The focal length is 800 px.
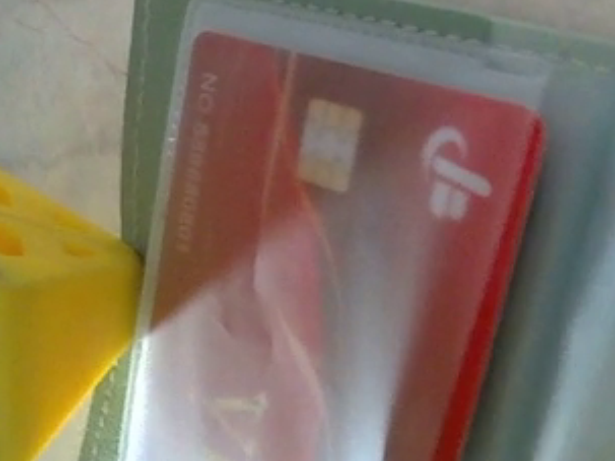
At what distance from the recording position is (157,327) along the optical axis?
12.7 cm

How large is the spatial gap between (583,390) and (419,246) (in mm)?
26

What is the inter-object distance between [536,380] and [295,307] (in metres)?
0.034

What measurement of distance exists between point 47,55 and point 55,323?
60mm

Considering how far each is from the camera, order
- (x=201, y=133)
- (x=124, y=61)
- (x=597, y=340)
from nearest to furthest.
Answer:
(x=597, y=340) < (x=201, y=133) < (x=124, y=61)

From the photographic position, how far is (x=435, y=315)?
0.099 m

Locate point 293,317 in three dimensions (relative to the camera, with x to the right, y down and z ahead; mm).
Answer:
(-2, 12, 111)

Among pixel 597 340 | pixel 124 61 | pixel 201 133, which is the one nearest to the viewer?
pixel 597 340

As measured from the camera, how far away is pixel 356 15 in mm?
111

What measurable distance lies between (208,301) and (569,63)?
0.061m

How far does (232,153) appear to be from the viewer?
0.374 ft

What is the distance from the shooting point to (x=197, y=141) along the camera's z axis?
0.117 metres

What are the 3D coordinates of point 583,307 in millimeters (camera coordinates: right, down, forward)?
(31, 9, 89)

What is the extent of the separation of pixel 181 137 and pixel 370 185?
0.108ft

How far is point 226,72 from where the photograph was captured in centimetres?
11.3

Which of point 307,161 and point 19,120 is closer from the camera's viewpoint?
point 307,161

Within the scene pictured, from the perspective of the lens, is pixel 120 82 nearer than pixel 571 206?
No

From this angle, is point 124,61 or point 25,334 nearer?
point 25,334

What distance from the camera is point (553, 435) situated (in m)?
0.093

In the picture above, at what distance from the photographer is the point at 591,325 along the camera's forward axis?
0.291ft

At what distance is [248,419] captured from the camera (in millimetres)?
118

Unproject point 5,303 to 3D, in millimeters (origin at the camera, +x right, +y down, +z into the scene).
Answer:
(-38, 9, 100)
